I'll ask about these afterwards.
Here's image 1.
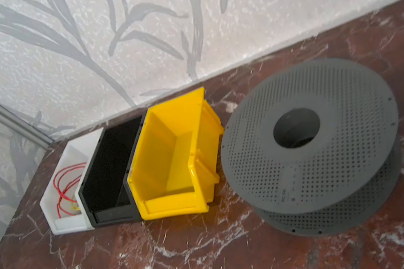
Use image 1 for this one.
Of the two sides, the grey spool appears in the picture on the right.
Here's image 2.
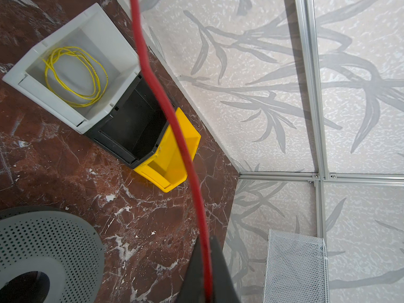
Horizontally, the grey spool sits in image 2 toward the left.
